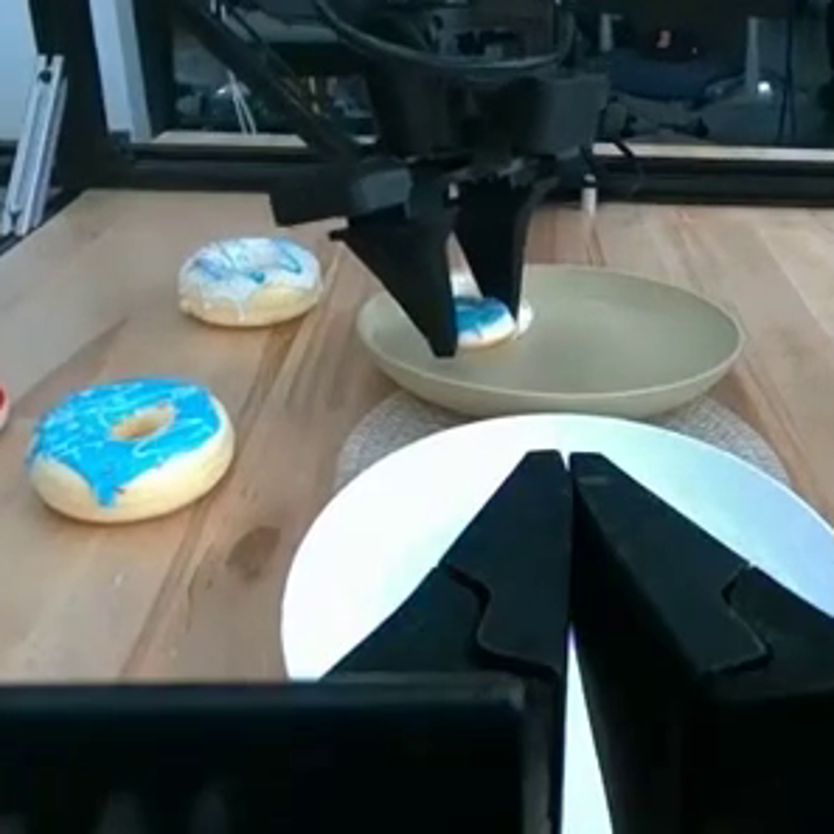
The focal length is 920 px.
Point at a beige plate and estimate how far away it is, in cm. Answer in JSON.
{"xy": [624, 352], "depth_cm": 49.1}
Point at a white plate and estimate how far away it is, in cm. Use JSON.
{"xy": [388, 526], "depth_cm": 33.4}
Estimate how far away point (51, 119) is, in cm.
71.6
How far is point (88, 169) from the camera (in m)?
0.762
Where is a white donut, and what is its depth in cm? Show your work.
Pixel: (251, 276)
Edge pixels: (181, 282), (321, 282)
Apparent size = 321 - 181 = 140 px
Actual size ≈ 8.1 cm
Distance = focal length * actual size / apparent size = 920 * 8.1 / 140 = 53.2 cm
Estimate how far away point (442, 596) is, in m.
0.070
